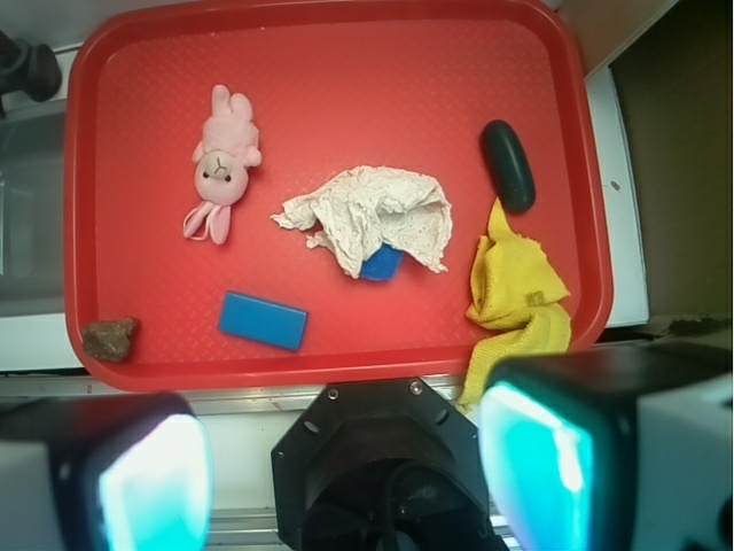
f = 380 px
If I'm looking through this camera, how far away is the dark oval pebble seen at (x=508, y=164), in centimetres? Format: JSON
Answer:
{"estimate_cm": 27.8}
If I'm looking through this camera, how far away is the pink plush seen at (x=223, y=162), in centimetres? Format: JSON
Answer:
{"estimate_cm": 26.0}
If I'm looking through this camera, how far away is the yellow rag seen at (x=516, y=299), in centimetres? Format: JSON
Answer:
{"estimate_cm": 27.4}
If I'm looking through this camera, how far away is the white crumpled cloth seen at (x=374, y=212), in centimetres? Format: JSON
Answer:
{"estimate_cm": 25.1}
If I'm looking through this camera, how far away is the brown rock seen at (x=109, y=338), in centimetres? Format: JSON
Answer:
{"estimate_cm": 26.2}
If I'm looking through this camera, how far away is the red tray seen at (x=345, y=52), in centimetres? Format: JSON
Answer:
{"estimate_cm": 29.9}
